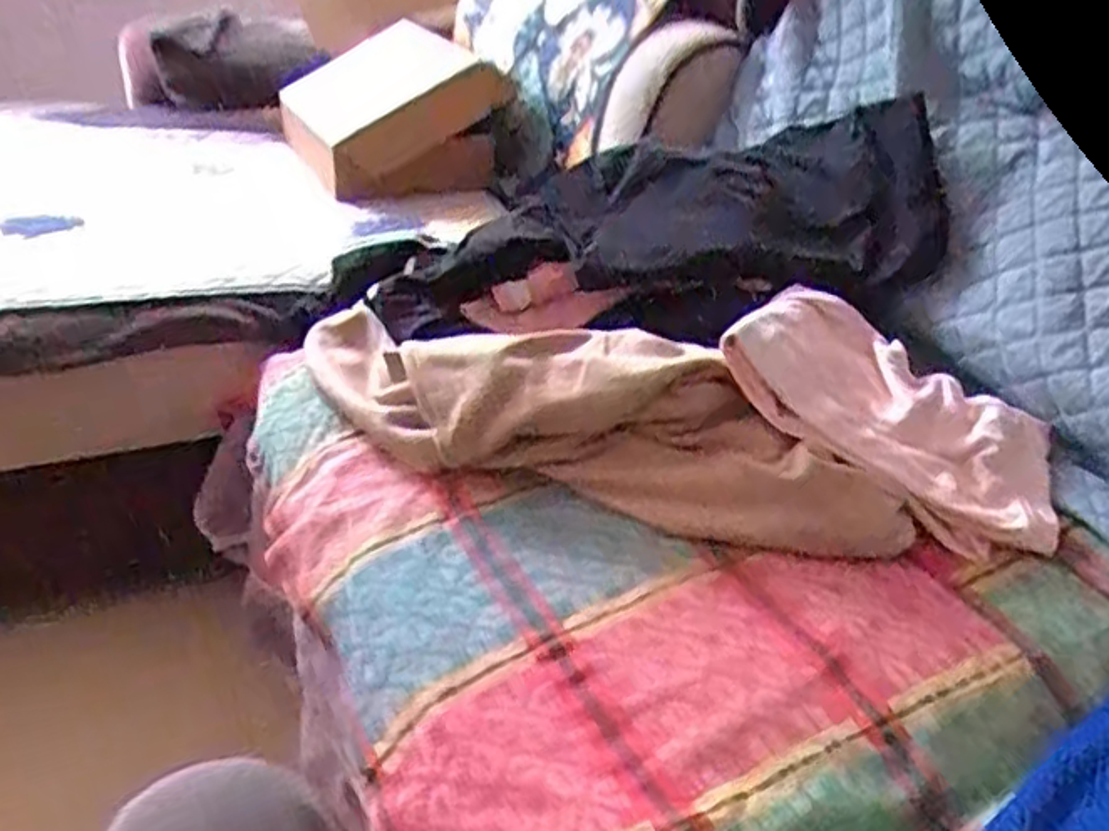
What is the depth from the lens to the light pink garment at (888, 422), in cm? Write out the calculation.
Opposite edges: (728, 328), (1057, 546)
Actual size across the line of sight: about 33.7 cm
Size in pixels = sqrt((1057 - 728)^2 + (546 - 328)^2) = 395 px
Focal length: about 950 px
Distance = focal length * actual size / size in pixels = 950 * 33.7 / 395 = 81.1 cm
